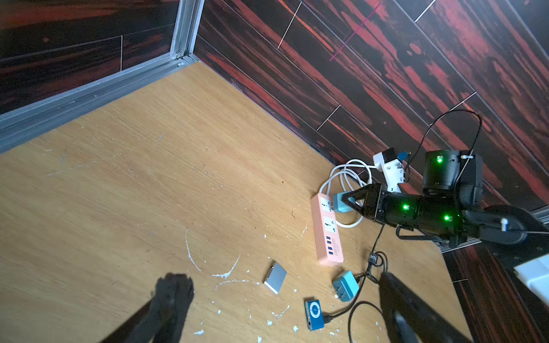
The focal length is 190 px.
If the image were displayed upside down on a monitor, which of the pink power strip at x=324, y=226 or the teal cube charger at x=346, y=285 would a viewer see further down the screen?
the pink power strip
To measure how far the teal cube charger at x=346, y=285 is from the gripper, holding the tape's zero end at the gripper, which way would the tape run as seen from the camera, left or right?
right
